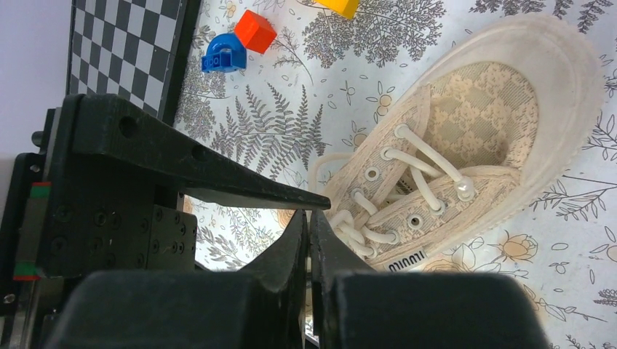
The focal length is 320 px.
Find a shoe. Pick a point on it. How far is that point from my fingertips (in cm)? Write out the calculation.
Where the fingertips would meet: at (309, 216), depth ≈ 14.9 cm
Shoe: at (479, 137), depth ≈ 18.2 cm
Ahead = object depth - fingertip depth = 18.2 - 14.9 = 3.3 cm
Right of the fingertips ≈ 9.8 cm
Down from the fingertips ≈ -4.2 cm
Total distance = √(ahead² + right² + down²) = √(3.3² + 9.8² + (-4.2)²) = 11.2 cm
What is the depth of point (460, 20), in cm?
21.2
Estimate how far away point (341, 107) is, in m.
0.27
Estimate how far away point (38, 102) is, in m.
0.55
